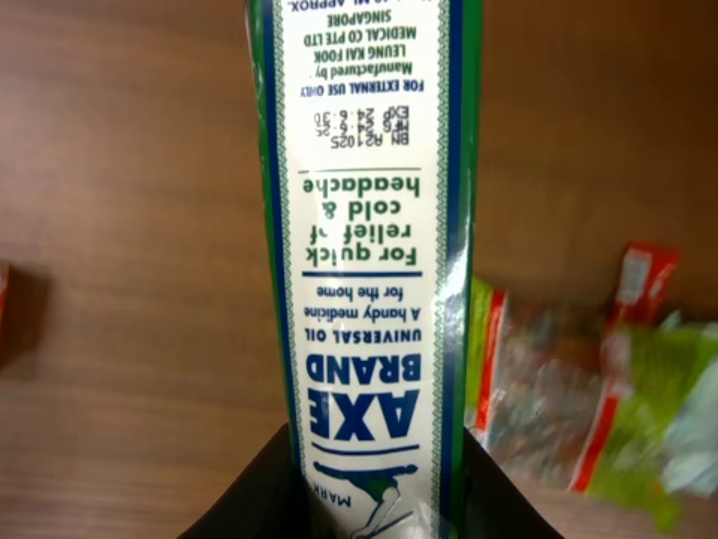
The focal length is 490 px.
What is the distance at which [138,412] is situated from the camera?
1.058 feet

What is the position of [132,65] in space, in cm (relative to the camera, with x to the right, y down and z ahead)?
(-14.2, -12.8, 30.7)

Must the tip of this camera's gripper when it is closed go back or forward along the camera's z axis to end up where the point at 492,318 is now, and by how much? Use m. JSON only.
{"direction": "forward", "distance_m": 0.219}

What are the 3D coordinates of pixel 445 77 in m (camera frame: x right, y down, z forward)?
(0.011, -0.025, 0.063)

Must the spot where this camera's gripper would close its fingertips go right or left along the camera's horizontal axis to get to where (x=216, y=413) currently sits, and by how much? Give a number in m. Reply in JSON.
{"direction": "left", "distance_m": 0.098}

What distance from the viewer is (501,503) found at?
0.062m

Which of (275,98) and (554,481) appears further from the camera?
(554,481)

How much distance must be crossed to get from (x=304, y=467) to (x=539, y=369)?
26.8cm

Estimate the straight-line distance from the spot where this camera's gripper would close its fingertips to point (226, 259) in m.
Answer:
0.244

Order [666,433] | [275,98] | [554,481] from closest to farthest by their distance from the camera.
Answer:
[275,98] < [666,433] < [554,481]

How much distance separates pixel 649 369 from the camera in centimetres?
30.1

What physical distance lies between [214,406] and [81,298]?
11.0cm

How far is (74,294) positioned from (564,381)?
0.320 m

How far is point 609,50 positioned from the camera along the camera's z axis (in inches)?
12.83

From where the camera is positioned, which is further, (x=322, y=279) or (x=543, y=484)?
(x=543, y=484)

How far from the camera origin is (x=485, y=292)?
321 mm

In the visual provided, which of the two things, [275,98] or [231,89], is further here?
[231,89]

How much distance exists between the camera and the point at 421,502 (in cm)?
7.4

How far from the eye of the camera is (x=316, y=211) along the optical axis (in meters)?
0.067

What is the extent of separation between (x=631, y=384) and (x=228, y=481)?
10.72 inches

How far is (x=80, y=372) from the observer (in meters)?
0.318

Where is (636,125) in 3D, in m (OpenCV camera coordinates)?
(0.194, -0.101, 0.331)

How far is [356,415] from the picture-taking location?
72 millimetres

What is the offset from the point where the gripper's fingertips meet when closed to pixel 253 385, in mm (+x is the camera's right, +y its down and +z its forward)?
(-73, 43, 231)

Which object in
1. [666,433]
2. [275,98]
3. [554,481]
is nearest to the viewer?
[275,98]

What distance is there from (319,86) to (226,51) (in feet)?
0.923
